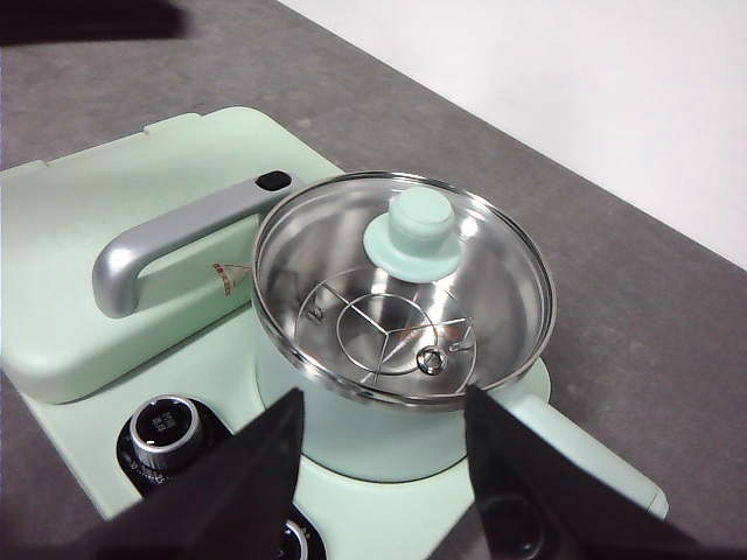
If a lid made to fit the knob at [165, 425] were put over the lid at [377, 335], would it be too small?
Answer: yes
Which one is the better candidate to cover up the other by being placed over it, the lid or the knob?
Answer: the lid
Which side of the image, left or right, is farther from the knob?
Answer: right
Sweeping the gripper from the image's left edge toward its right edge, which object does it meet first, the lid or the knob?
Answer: the knob
